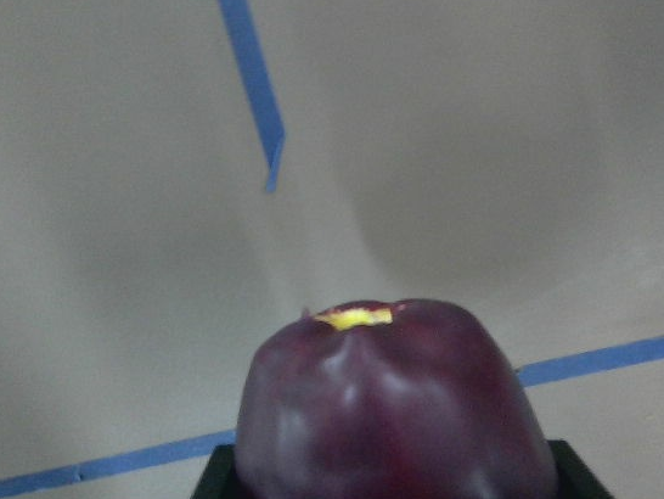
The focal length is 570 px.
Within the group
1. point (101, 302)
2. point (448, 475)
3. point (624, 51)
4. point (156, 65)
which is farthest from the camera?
point (101, 302)

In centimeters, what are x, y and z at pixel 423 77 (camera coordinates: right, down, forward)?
(3.2, -6.0, 19.8)

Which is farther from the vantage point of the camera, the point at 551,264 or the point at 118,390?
the point at 118,390

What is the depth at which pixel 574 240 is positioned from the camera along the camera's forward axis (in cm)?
20.7

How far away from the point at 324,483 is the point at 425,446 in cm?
2.4

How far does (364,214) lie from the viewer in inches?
8.44

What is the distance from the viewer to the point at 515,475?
0.409 ft

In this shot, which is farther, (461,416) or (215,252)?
(215,252)

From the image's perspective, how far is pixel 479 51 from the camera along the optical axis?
19.3 cm

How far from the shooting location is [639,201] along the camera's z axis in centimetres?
20.0

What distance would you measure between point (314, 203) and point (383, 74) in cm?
5.3

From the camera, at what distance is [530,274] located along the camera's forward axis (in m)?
0.213

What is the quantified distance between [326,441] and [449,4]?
5.75 inches

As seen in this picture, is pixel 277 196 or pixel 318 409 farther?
pixel 277 196

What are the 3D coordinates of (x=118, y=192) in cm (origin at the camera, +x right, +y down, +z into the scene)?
(-8.3, -2.2, 22.4)

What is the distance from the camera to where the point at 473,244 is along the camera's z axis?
0.212m

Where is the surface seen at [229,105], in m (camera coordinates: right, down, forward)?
(-0.037, -0.053, 0.209)

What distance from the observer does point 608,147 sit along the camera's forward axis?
7.74 inches

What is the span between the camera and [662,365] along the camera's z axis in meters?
0.217

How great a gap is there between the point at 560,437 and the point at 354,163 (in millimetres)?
141

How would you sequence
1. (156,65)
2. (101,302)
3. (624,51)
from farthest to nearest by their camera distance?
(101,302), (156,65), (624,51)

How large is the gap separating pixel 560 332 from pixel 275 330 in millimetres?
113

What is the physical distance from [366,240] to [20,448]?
0.194 metres
